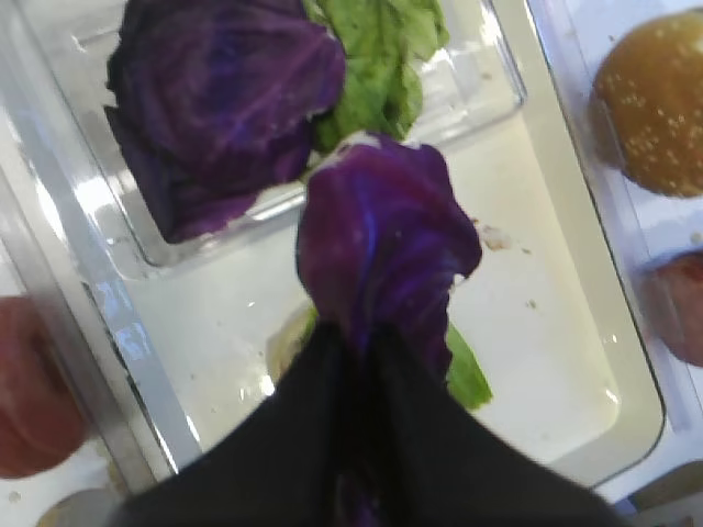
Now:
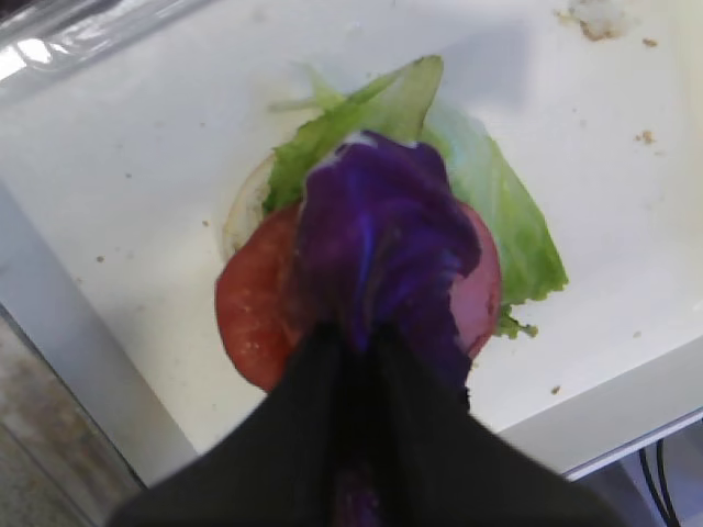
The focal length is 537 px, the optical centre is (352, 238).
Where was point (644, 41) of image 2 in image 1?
[522, 250]
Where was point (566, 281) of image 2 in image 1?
[491, 396]
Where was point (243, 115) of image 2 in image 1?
[293, 286]
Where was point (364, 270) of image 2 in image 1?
moved
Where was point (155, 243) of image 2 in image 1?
[231, 362]
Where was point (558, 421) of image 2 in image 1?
hidden
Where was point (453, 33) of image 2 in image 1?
hidden
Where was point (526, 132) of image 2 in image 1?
[458, 299]
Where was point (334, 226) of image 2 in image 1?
moved
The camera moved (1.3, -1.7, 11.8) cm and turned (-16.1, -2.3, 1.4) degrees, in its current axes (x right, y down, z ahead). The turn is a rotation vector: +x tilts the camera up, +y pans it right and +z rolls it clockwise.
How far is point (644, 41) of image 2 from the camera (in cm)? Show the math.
In image 1: (522, 250)
Lens distortion: small
With the camera's turn undone = (522, 250) rotated by (16.1, 2.3, -1.4) degrees = (551, 90)
Parallax in x = 551 - 644 = -93 px
Pixels from centre = 551 - 352 = 199 px
Depth = (focal length * move right - pixels from centre * move ahead) / parallax = (537 * 1.3 - 199 * 11.8) / (-93) = (698.1 - 2348.2) / (-93) = -1650.1 / (-93) = 17.7 cm
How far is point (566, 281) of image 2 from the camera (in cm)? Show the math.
In image 1: (491, 396)
Lens distortion: small
With the camera's turn undone = (491, 396) rotated by (16.1, 2.3, -1.4) degrees = (510, 238)
Parallax in x = 510 - 566 = -56 px
Pixels from centre = 510 - 352 = 158 px
Depth = (focal length * move right - pixels from centre * move ahead) / parallax = (537 * 1.3 - 158 * 11.8) / (-56) = (698.1 - 1864.4) / (-56) = -1166.3 / (-56) = 20.8 cm
